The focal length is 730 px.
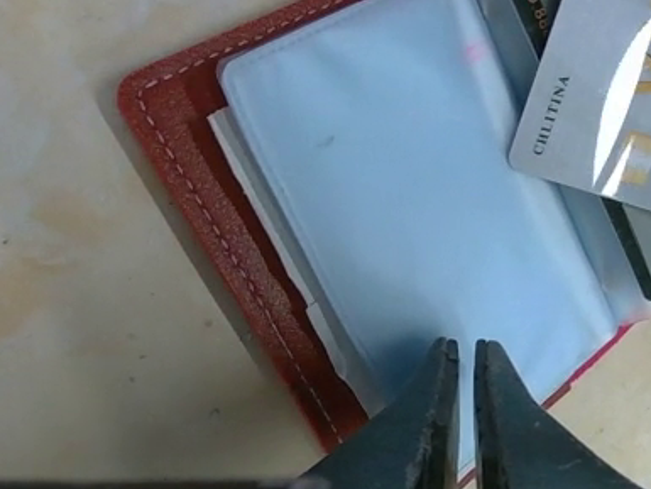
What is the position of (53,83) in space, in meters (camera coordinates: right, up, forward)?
(-0.043, 0.026, 0.129)

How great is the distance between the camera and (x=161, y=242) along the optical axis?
0.444 feet

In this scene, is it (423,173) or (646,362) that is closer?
(423,173)

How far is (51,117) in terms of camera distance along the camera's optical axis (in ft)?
0.422

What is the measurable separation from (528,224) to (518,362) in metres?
0.031

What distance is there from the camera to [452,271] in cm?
14.9

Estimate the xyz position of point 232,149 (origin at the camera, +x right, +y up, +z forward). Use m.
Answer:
(-0.015, 0.016, 0.134)

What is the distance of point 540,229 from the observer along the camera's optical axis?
0.158 m

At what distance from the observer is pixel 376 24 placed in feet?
0.468

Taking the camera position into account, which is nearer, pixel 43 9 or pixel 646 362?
pixel 43 9

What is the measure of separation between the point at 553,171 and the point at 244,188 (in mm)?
67

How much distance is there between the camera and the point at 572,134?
15.3 centimetres

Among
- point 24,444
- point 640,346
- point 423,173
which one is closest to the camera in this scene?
point 24,444

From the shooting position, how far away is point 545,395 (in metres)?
0.159

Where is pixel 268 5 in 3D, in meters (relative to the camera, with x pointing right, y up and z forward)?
(-0.010, 0.045, 0.144)

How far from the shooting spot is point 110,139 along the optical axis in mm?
132

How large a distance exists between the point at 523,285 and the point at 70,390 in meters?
0.090

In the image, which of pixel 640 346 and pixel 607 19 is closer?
pixel 607 19

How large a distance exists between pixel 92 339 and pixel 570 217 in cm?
10.2

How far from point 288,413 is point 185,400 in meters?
0.020

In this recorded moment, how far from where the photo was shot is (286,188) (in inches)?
5.24

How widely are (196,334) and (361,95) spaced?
0.175 feet

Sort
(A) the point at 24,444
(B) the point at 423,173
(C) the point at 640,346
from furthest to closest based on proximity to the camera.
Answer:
(C) the point at 640,346 → (B) the point at 423,173 → (A) the point at 24,444
